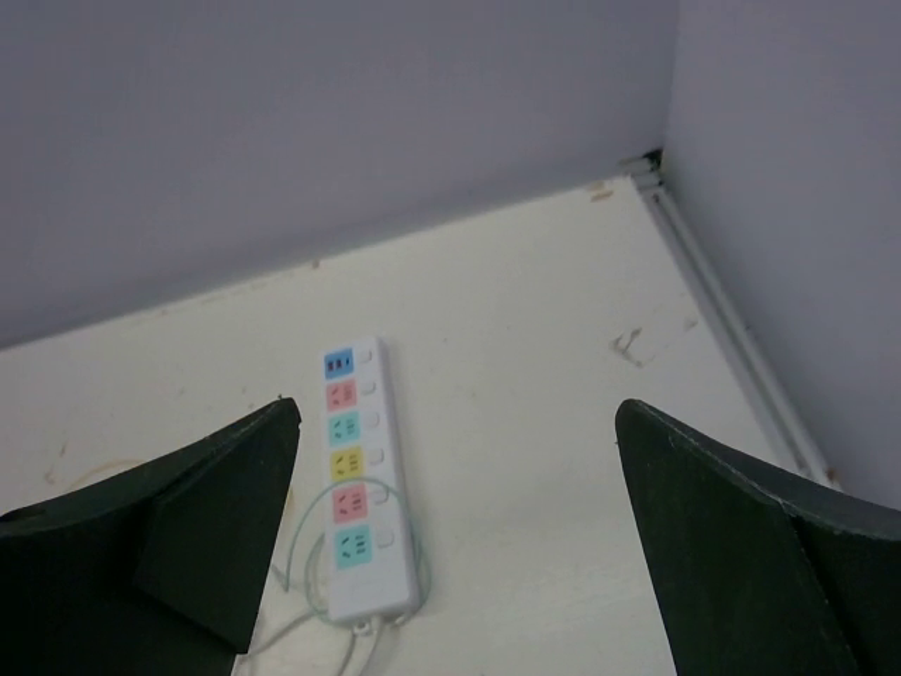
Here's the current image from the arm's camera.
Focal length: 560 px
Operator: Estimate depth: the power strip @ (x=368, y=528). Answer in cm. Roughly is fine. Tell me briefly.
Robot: Close to 52 centimeters.
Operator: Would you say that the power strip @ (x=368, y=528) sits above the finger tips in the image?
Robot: No.
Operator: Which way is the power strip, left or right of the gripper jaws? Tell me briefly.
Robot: My answer: left.
